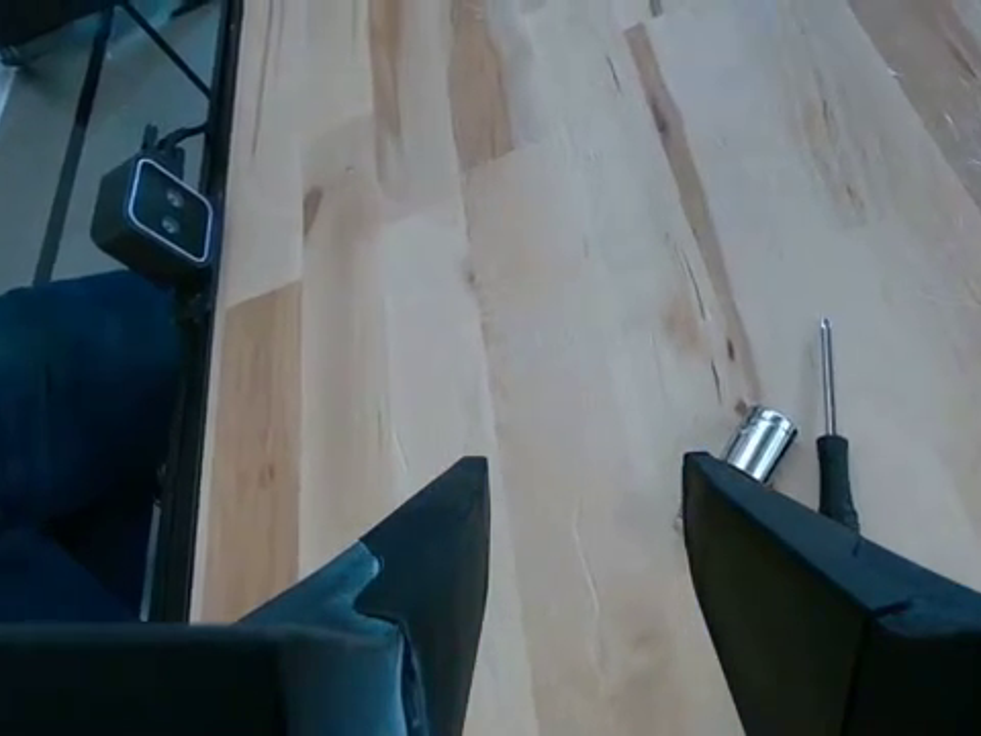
The thin black screwdriver lies to the gripper's right.
The gap from the gripper tips to the small silver socket is around 4.5 in.
